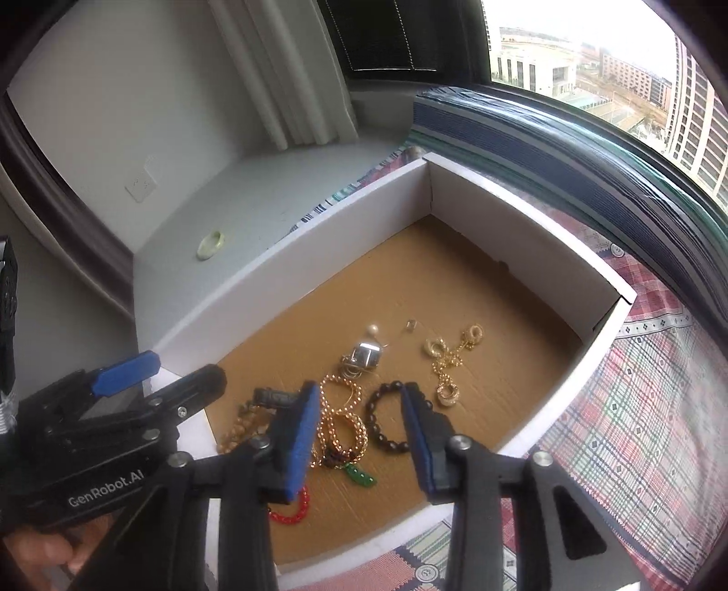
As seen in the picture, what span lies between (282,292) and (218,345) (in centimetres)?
11.6

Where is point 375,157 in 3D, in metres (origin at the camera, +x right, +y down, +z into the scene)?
(0.035, -0.336, 0.534)

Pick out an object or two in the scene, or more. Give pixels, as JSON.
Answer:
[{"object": "black bead bracelet", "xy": [387, 423]}]

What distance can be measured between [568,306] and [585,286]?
0.04m

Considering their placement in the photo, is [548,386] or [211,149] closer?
[548,386]

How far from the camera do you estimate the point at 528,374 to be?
0.835 ft

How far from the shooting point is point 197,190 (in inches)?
29.57

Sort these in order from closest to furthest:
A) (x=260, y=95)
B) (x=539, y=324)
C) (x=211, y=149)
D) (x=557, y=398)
(x=557, y=398) → (x=539, y=324) → (x=260, y=95) → (x=211, y=149)

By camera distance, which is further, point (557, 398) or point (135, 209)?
point (135, 209)

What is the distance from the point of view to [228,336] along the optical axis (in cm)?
34.7

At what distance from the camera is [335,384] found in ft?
1.01

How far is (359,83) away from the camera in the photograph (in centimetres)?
58.0

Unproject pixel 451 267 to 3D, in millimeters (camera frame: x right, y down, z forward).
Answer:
(119, -61, 343)

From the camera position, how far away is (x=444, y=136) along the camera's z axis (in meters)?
0.45

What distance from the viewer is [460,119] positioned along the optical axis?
39.3 cm

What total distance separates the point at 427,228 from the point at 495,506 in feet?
1.25

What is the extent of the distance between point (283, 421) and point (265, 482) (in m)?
0.03

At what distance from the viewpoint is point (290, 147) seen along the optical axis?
2.258 ft
